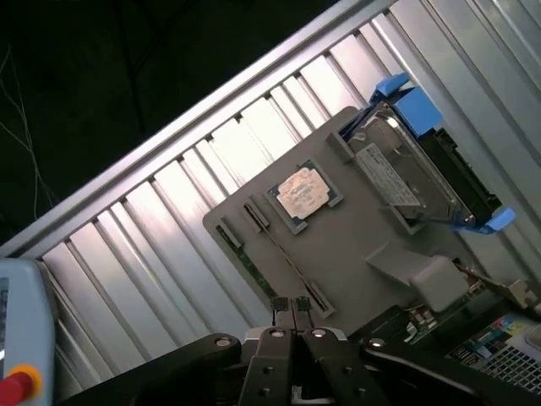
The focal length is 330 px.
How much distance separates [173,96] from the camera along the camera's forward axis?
116.8 cm

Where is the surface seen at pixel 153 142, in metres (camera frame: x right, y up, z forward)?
(-0.129, 0.072, 0.369)

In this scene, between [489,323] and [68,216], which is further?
[68,216]

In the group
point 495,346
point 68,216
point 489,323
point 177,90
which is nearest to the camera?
point 495,346

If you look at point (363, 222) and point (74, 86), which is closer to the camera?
point (363, 222)

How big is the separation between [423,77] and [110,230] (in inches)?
15.22

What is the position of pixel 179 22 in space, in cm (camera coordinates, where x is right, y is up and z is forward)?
(-32.0, 65.7, 117.3)

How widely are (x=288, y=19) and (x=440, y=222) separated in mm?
1131

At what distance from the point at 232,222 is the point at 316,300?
0.120 meters

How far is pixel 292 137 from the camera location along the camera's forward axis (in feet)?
1.197

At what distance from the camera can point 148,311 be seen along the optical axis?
0.369 m

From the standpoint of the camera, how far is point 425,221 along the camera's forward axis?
0.919 ft

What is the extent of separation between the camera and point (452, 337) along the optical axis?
345mm

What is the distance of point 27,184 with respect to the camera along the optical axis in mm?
1232

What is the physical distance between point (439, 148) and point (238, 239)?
0.679 ft

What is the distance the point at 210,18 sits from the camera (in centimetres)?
116.8

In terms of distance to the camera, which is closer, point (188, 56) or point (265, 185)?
point (265, 185)

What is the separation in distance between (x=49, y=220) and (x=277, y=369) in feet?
1.259

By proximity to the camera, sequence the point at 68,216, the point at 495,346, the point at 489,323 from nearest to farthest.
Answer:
1. the point at 495,346
2. the point at 489,323
3. the point at 68,216

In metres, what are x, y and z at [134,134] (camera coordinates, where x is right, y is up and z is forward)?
(-0.480, 0.258, 1.181)

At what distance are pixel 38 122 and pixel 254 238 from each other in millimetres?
1255

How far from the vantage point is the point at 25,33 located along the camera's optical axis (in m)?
1.218

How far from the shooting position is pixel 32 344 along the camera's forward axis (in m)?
0.337
